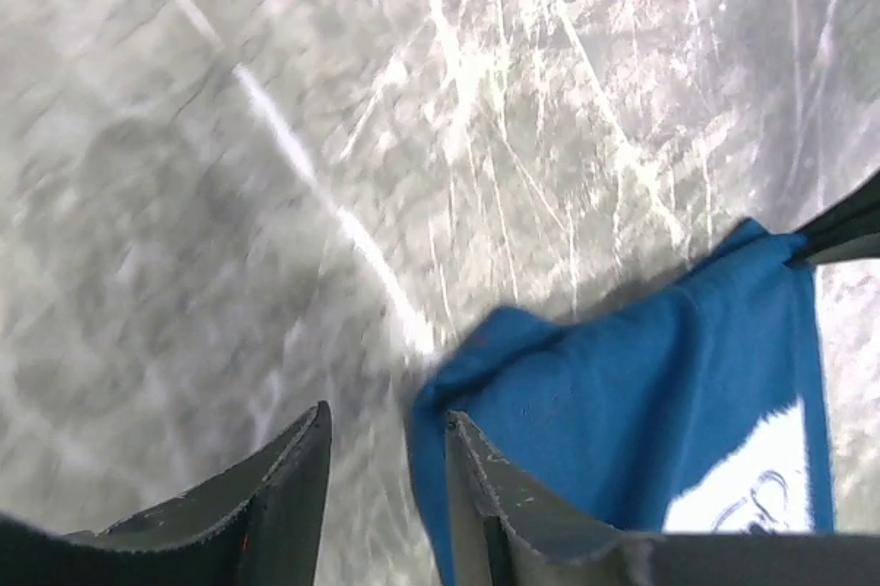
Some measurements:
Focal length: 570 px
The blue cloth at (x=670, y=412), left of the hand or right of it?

Right, no doubt.

